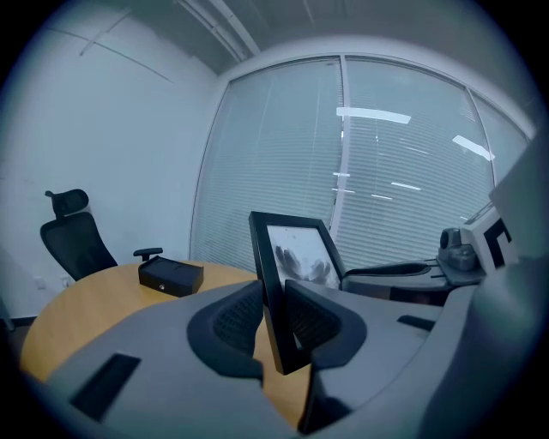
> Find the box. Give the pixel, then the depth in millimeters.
column 171, row 276, 432mm
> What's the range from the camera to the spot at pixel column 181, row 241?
About 1136mm.
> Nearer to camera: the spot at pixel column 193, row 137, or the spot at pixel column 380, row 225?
the spot at pixel column 380, row 225
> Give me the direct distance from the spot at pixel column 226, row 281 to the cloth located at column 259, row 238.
I can't spot any cloth.
